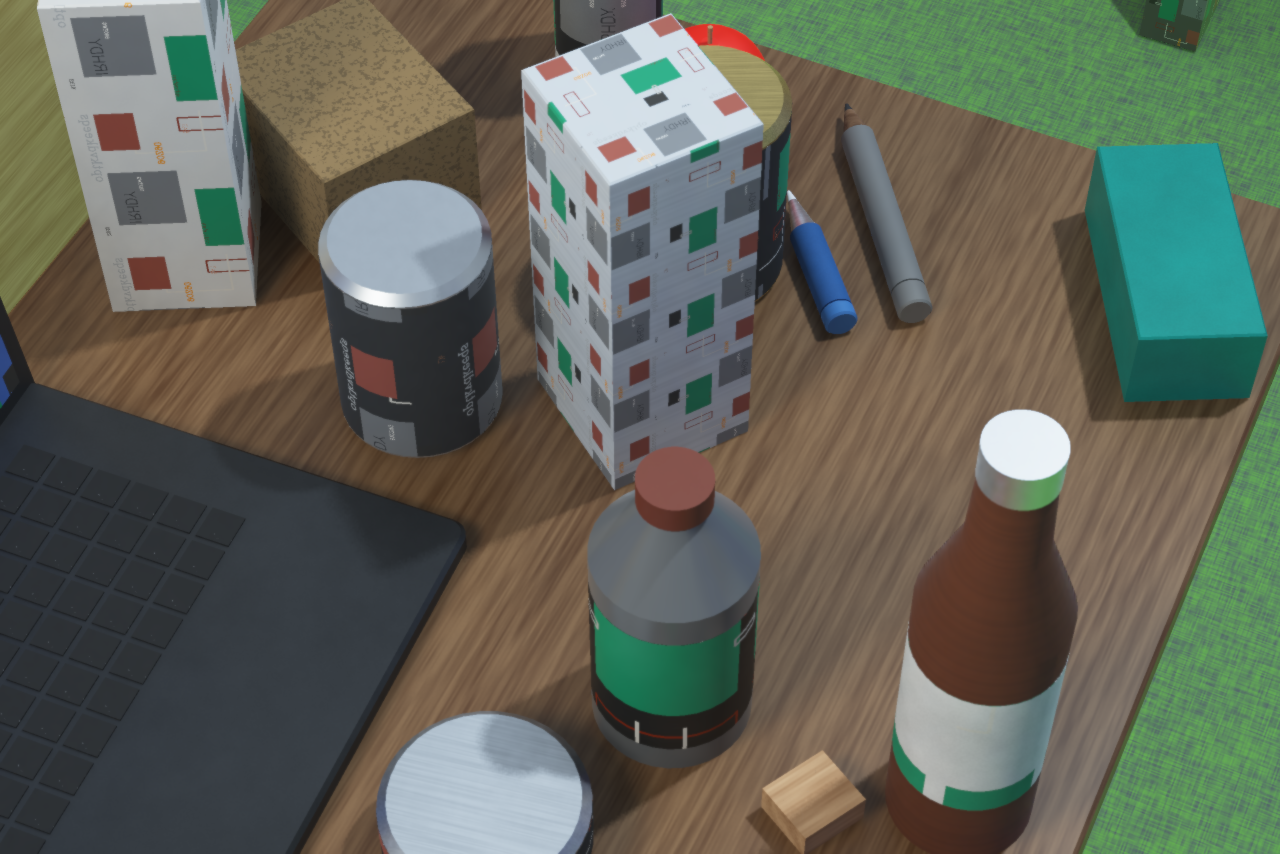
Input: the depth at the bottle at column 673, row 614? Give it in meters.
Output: 0.949 meters.
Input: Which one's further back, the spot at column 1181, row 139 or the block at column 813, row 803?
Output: The spot at column 1181, row 139.
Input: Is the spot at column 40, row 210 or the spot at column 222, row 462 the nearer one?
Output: The spot at column 222, row 462.
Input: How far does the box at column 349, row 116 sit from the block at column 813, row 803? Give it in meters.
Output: 0.395 meters.
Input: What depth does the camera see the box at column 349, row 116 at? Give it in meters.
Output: 1.171 meters.
